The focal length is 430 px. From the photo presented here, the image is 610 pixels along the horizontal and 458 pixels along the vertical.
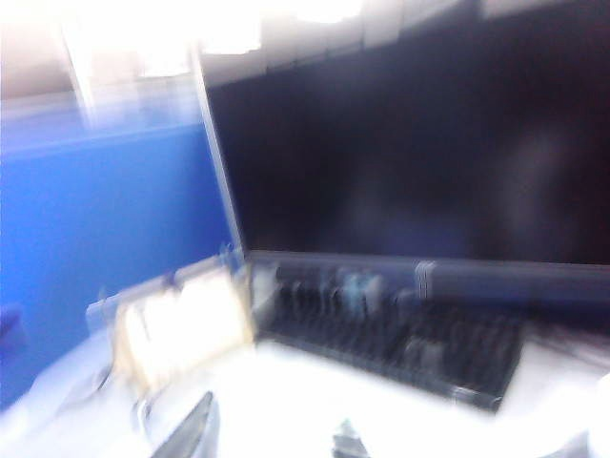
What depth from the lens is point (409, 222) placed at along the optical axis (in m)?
0.592

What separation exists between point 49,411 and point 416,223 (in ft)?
1.981

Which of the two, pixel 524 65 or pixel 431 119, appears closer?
pixel 524 65

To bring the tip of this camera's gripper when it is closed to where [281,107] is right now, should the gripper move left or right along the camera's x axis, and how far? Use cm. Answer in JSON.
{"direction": "left", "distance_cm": 3.3}

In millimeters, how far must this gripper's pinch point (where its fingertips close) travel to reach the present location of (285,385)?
561

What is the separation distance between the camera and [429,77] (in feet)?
1.701

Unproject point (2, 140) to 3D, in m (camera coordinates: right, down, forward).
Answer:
(-0.467, -0.132, 0.658)

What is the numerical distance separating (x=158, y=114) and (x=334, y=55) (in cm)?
45.0

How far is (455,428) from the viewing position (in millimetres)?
497

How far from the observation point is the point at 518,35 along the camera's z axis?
0.462 m

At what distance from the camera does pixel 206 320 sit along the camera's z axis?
0.702 m

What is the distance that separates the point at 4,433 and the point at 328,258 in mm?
523

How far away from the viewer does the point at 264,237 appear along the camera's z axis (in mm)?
722

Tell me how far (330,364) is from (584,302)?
15.20 inches

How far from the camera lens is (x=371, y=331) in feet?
2.113

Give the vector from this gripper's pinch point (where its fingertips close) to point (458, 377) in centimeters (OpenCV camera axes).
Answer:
(18.7, 14.2, 42.7)

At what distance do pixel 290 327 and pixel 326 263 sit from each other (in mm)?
126

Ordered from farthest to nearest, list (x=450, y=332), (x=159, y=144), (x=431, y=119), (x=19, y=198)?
(x=159, y=144) → (x=19, y=198) → (x=450, y=332) → (x=431, y=119)

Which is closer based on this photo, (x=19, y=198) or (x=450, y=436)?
(x=450, y=436)

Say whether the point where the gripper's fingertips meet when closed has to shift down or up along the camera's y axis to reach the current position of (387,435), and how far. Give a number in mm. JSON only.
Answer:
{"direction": "down", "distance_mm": 204}

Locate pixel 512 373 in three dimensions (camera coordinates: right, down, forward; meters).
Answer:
(0.238, 0.172, 0.514)

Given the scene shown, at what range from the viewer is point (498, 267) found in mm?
554

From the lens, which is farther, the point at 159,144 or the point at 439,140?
the point at 159,144

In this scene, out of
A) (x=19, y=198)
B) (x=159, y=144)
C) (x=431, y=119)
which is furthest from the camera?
(x=159, y=144)

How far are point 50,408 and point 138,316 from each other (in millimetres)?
188

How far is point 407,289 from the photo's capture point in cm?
76.5

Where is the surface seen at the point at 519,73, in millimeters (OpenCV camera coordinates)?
(227, -167, 473)
